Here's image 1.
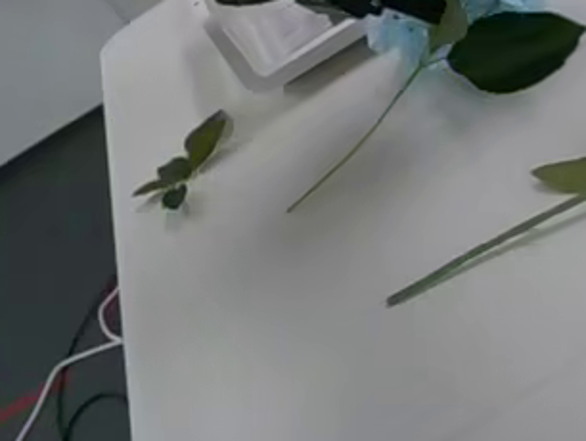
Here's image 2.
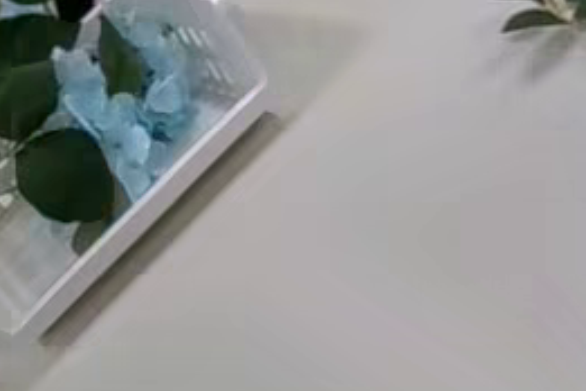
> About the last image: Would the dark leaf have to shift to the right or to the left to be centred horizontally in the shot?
right
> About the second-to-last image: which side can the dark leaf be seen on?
right
